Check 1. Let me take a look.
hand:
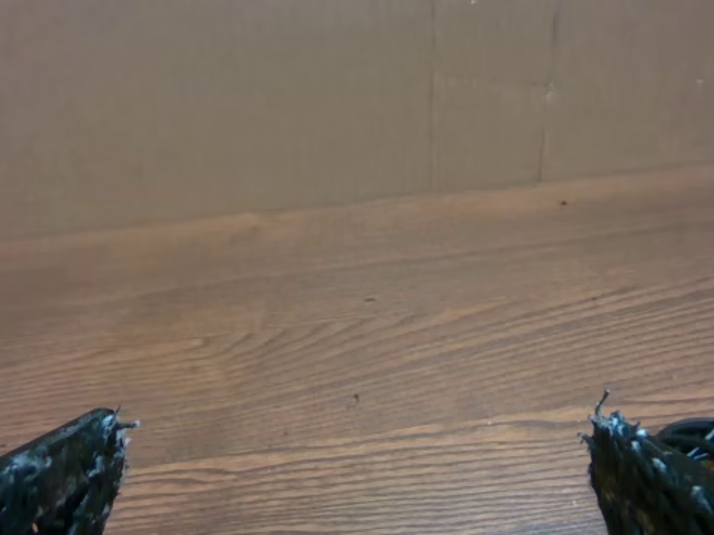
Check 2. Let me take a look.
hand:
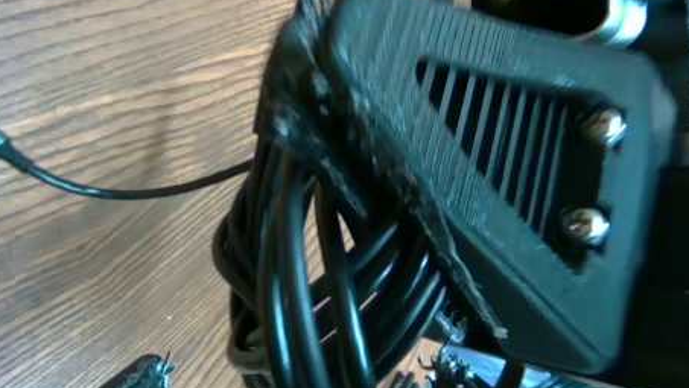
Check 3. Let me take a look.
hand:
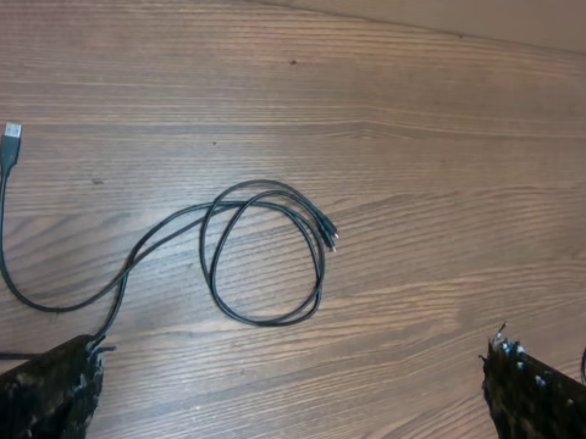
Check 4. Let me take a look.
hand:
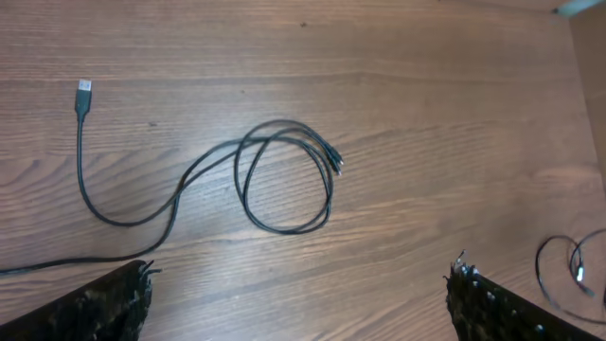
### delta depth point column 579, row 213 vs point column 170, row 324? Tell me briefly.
Looks like 338 millimetres.

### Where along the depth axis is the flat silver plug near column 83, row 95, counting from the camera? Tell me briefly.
358 millimetres, roughly.

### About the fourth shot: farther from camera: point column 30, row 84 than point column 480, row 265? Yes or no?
No.

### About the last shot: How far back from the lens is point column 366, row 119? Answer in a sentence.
That's 511 millimetres.

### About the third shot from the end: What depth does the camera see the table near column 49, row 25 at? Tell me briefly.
Estimated at 270 millimetres.

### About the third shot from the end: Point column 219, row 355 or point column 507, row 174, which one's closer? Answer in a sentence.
Point column 507, row 174 is nearer the lens.

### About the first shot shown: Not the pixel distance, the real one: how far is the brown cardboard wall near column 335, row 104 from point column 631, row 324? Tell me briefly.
roughly 391 millimetres

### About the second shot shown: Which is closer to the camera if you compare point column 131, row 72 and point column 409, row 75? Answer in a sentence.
Point column 409, row 75 is nearer.

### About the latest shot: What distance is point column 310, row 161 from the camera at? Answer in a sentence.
It's roughly 464 millimetres from the lens.

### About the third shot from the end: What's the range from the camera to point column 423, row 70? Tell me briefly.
Somewhere near 79 millimetres.

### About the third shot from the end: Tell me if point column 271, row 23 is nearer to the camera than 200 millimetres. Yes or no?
No.

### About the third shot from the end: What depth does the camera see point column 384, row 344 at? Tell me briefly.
Approximately 95 millimetres.

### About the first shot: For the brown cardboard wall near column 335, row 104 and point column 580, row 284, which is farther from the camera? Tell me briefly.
The brown cardboard wall near column 335, row 104, I'd say.

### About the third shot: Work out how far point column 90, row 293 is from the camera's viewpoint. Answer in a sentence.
It's 379 millimetres away.

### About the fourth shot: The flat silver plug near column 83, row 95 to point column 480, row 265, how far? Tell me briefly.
Just about 682 millimetres.

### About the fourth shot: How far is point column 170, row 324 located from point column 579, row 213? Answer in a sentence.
I get 873 millimetres.

